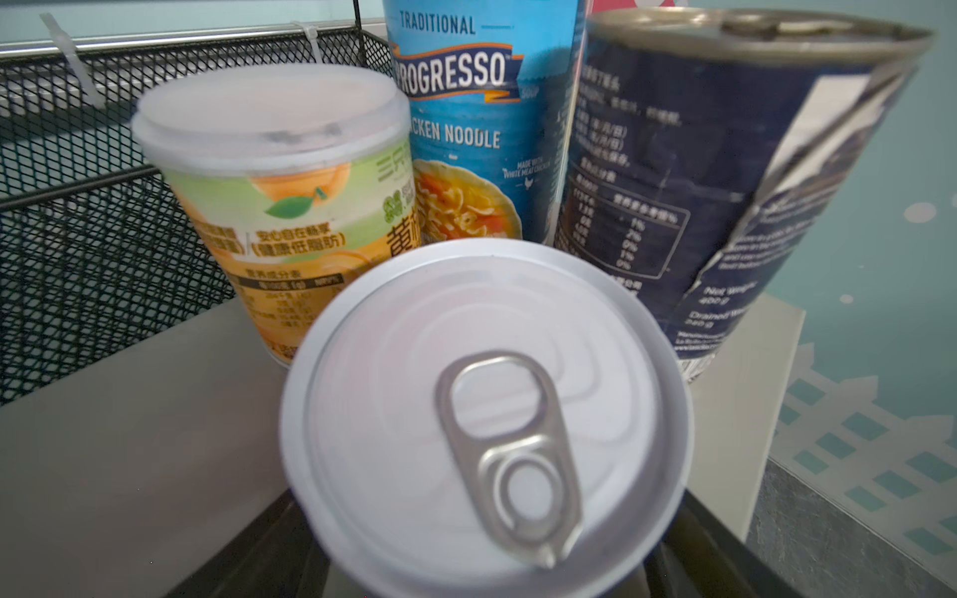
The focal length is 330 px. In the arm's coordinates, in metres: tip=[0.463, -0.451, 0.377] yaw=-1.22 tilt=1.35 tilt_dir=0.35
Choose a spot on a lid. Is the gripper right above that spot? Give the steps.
Lid: pixel (486, 325)
Spot straight below the gripper: (482, 481)
Offset right in the picture ≈ 0.001 m
Offset up in the picture ≈ 0.010 m
Picture right, in the arm's axes = (cos(yaw), sin(yaw)) = (cos(-1.22), sin(-1.22)) = (0.344, -0.939)
Picture up, in the arm's axes = (-sin(yaw), cos(yaw)) = (0.939, 0.344)
Move = offset right · picture right + offset up · picture up = 0.001 · (0.344, -0.939) + 0.010 · (0.939, 0.344) = (0.010, 0.003) m
New position = tip + move = (0.463, -0.451) + (0.010, 0.003) = (0.473, -0.448) m
Length of the move = √(0.010² + 0.003²) = 0.010 m
Lined up (within 0.02 m)? 0.010 < 0.02, so yes
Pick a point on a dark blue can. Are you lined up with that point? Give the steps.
Dark blue can: pixel (732, 106)
Spot straight below the gripper: (482, 481)
Offset right in the picture ≈ 0.050 m
Offset up in the picture ≈ 0.034 m
Picture right, in the arm's axes = (cos(yaw), sin(yaw)) = (cos(-1.22), sin(-1.22)) = (0.344, -0.939)
Picture up, in the arm's axes = (-sin(yaw), cos(yaw)) = (0.939, 0.344)
Move = offset right · picture right + offset up · picture up = 0.050 · (0.344, -0.939) + 0.034 · (0.939, 0.344) = (0.049, -0.035) m
New position = tip + move = (0.463, -0.451) + (0.049, -0.035) = (0.512, -0.486) m
Length of the move = √(0.049² + (-0.035)²) = 0.060 m
Lined up (within 0.02 m)? 0.060 ≥ 0.02, so no
